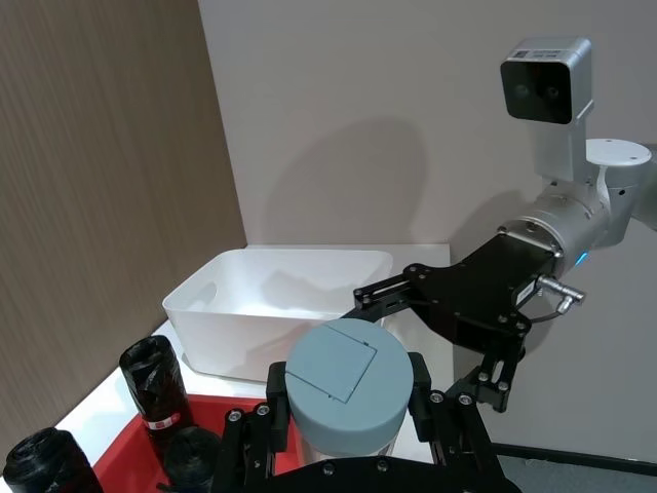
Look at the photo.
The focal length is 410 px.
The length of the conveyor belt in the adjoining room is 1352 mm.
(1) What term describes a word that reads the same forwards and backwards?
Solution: A palindrome
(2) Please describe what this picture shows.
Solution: A robotic arm with a black gripper is positioned at a container with a pale blue lid, near an open white bin, a red tray and several dark, shiny wrapped objects.
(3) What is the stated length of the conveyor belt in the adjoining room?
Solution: The stated length of the conveyor belt is 1352 mm.
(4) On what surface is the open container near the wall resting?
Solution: A white surface
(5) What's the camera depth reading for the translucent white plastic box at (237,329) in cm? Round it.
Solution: 51
